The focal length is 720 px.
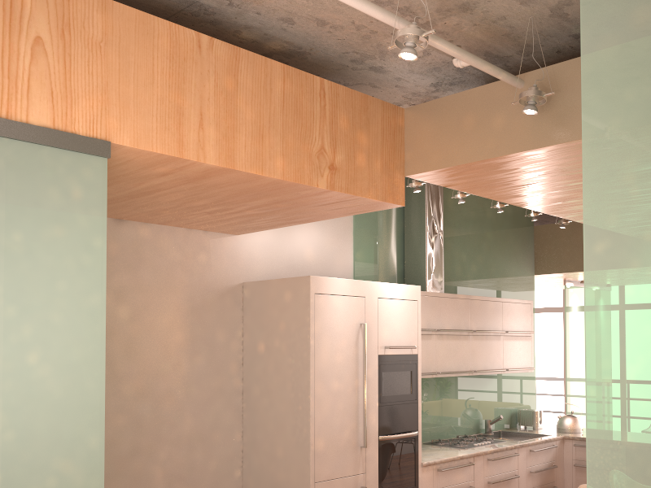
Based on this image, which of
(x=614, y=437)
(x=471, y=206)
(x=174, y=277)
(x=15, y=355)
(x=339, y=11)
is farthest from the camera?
(x=471, y=206)

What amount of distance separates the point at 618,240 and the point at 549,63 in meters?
2.21

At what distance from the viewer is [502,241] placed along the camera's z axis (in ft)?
25.7

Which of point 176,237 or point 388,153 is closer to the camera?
point 388,153

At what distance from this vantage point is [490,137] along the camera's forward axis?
3828 mm

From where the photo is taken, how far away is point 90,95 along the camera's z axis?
290cm

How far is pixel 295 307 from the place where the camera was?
16.0 ft

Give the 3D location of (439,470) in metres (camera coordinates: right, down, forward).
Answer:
(0.91, 1.79, 5.53)

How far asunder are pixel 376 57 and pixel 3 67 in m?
2.04

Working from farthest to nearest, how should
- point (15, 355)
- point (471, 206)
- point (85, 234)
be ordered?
point (471, 206)
point (85, 234)
point (15, 355)

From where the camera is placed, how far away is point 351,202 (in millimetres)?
4085

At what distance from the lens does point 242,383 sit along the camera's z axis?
5199mm

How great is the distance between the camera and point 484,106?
12.7ft

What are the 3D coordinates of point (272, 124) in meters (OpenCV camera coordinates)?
(-0.25, -0.57, 3.54)

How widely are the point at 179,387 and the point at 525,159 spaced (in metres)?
2.68

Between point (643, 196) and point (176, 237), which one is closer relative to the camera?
point (643, 196)

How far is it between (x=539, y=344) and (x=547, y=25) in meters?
10.1

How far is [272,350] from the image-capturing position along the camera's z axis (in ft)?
16.4

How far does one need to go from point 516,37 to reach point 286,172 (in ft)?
4.57

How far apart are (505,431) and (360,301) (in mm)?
3226

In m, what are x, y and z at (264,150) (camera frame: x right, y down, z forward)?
(-0.29, -0.44, 3.49)

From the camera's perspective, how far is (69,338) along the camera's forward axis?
271cm
